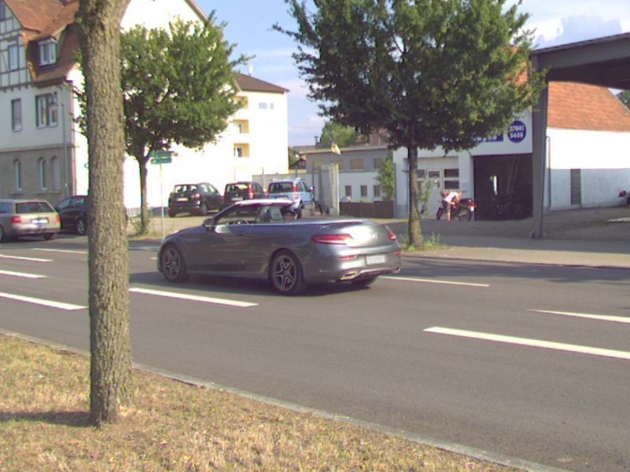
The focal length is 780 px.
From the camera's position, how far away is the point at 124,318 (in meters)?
9.76

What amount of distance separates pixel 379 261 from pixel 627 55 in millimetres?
11210

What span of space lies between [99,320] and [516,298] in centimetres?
541

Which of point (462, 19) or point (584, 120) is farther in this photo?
point (584, 120)

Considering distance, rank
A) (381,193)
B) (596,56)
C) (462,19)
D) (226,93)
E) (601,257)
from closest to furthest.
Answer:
(601,257) → (462,19) → (596,56) → (226,93) → (381,193)

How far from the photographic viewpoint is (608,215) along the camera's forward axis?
2928 cm

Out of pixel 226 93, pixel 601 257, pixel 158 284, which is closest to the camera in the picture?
pixel 158 284

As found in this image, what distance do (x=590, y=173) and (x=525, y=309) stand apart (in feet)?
85.6

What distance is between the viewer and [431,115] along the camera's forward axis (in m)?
18.0

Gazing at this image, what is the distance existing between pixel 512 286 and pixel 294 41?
9.85 meters

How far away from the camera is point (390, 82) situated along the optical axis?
19.4 meters

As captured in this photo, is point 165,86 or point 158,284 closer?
point 158,284

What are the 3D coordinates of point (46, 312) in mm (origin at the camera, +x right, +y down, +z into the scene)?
(-3432, 949, 10501)

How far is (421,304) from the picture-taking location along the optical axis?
1029cm

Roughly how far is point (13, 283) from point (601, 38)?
14.0 m

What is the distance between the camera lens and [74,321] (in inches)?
386

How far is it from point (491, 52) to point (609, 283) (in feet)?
21.4

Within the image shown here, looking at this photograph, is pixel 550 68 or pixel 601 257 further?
pixel 550 68

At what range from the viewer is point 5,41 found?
40.8 m

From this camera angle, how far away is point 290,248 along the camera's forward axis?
1128 cm

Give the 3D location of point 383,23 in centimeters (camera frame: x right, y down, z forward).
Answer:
(163, -486, 1816)

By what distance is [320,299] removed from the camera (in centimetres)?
1084

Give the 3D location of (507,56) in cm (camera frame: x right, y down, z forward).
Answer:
(450, -404, 1774)
